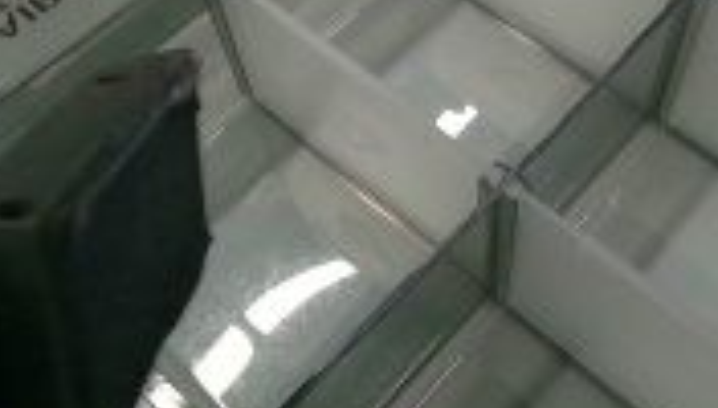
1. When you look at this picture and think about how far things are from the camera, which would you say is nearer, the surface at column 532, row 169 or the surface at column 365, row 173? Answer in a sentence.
The surface at column 532, row 169 is closest.
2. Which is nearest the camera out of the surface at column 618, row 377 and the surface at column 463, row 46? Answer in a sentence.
The surface at column 618, row 377 is the nearer one.
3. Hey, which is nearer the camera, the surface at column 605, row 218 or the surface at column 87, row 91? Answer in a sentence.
The surface at column 87, row 91 is nearer.
